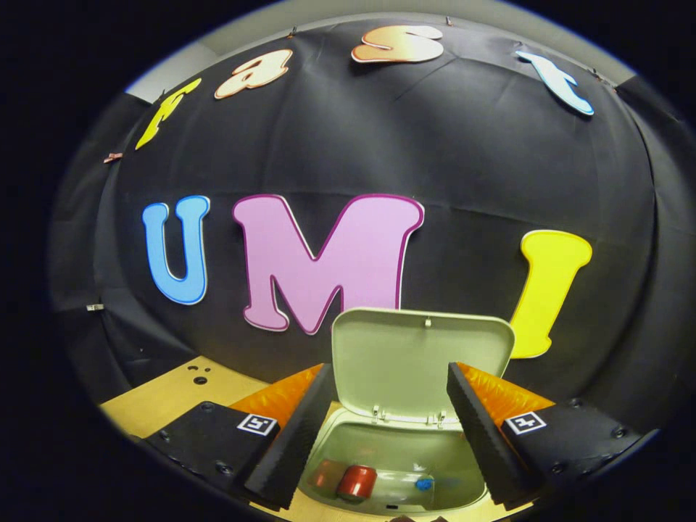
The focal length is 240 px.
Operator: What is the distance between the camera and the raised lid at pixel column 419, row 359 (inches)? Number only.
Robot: 8.0
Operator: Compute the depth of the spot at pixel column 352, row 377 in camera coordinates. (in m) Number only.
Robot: 0.229
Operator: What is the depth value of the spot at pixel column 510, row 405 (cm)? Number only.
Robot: 6.5
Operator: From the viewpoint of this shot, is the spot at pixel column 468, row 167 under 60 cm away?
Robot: yes
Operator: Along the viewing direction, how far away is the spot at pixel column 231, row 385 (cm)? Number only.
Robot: 60.8
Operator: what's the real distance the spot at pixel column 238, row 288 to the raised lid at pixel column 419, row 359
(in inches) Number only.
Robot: 15.5
